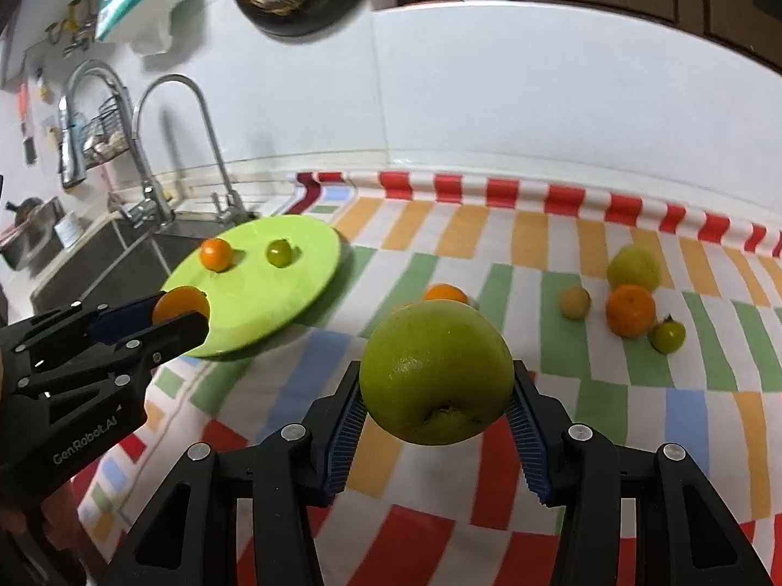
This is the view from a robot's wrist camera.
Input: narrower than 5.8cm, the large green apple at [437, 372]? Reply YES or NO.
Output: YES
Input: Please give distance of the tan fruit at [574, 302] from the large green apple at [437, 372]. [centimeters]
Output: 19.0cm
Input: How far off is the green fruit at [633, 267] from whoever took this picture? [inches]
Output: 9.5in
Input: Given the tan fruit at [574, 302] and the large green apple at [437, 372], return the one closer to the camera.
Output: the large green apple
